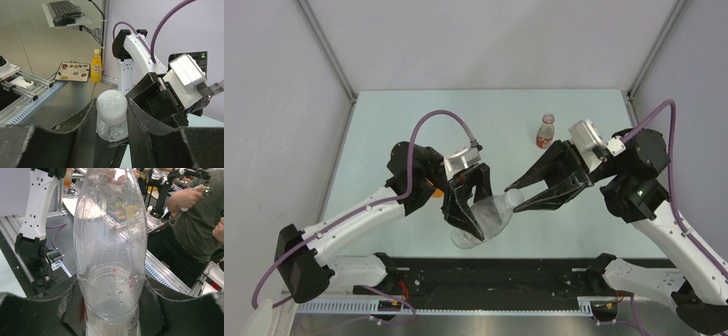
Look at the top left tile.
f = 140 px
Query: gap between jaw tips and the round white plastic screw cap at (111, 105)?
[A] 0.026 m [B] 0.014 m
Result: B
